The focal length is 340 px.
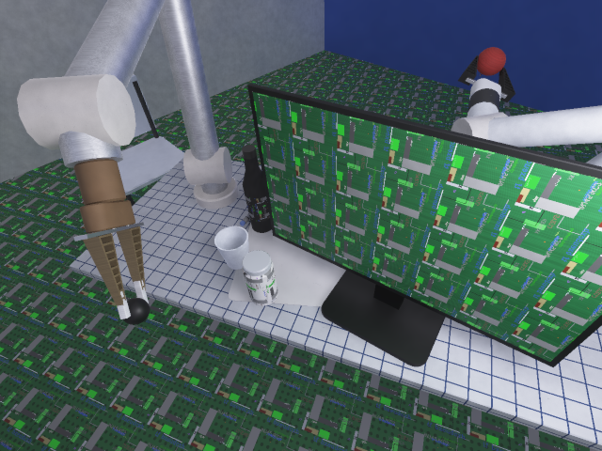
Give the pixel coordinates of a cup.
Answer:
(232, 241)

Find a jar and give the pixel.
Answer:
(260, 277)

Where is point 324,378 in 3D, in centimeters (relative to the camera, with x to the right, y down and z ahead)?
(10.7, 68.0, 151.3)

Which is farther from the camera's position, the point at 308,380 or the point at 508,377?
the point at 308,380

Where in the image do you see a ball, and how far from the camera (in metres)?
[137, 311], 0.495 metres

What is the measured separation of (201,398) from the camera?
1.482 meters

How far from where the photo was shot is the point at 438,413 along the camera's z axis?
1.387 meters

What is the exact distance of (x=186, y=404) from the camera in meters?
1.469

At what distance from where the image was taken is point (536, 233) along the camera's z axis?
0.406m

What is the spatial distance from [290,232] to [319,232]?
0.271ft

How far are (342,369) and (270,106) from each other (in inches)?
52.50

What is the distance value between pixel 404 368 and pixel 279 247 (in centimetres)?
38.3

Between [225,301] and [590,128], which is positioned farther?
[225,301]

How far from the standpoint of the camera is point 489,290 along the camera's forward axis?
0.502m

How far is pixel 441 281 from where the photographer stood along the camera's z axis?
547 millimetres

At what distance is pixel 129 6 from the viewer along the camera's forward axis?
1.774 ft

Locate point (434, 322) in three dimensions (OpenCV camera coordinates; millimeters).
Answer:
(257, 188, 657)

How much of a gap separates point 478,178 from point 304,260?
464mm

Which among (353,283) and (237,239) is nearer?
(353,283)

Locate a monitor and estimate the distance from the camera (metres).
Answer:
(434, 227), 0.488 metres

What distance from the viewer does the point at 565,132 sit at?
21.86 inches
